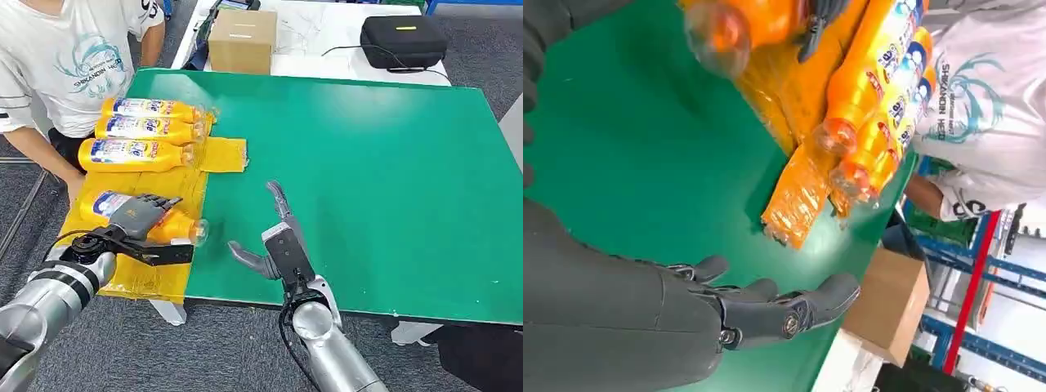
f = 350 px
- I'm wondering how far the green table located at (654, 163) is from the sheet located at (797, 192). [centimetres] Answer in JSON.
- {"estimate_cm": 21}
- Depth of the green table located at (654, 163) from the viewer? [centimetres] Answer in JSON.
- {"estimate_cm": 33}
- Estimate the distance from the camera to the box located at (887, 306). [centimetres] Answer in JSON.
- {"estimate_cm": 75}
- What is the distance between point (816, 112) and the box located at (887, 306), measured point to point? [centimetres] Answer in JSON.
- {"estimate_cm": 47}
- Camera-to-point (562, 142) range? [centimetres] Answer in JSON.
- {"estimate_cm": 26}
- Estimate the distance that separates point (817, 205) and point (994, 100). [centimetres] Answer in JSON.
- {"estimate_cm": 42}
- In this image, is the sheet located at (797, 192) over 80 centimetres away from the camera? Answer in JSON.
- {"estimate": false}
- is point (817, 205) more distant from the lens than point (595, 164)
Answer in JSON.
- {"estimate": true}
